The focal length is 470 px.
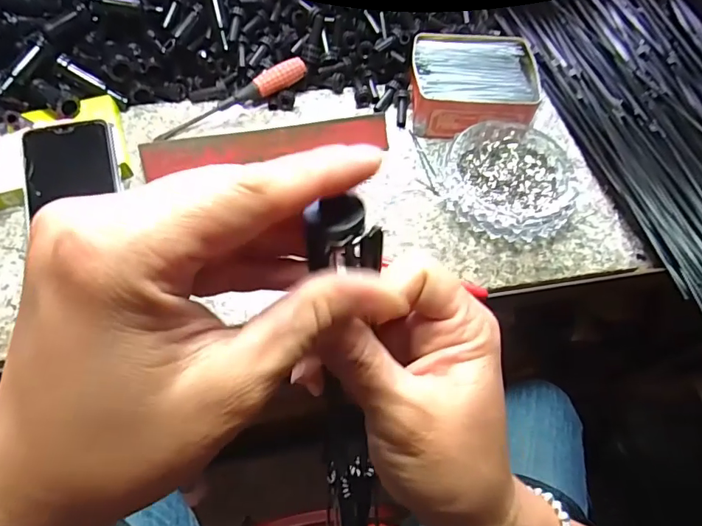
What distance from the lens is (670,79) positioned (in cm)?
51.8

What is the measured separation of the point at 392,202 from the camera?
443mm

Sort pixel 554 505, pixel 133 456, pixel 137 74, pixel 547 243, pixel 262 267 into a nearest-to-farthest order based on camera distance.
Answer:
pixel 133 456
pixel 262 267
pixel 554 505
pixel 547 243
pixel 137 74

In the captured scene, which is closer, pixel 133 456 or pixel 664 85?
pixel 133 456

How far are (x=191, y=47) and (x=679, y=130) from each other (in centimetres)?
51.8

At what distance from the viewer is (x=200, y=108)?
0.50 metres

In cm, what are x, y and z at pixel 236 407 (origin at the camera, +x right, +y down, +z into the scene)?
(-2.9, 3.7, 12.0)

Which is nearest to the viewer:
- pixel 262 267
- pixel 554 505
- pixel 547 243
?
pixel 262 267

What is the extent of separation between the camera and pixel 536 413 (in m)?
0.49

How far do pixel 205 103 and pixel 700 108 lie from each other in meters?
0.52

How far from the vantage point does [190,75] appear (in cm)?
51.0

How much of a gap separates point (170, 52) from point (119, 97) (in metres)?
0.07

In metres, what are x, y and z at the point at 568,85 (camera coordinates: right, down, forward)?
(0.245, -0.200, 0.530)

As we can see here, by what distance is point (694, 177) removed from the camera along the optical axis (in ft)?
1.52

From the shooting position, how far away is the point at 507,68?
1.598 ft

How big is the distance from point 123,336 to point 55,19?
49.4 centimetres

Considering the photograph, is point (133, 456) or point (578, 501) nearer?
point (133, 456)

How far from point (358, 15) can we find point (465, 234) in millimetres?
274

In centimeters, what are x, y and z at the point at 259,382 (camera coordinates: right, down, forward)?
(-2.4, 3.1, 12.3)

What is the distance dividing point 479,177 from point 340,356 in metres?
0.33

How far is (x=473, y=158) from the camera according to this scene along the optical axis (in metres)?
0.45

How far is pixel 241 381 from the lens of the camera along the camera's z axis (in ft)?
0.39

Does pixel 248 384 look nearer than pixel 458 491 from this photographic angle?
Yes
